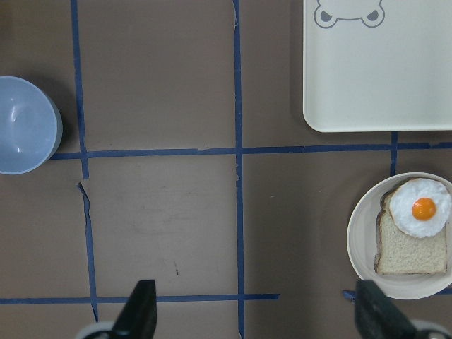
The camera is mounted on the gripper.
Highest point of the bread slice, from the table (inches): 0.9
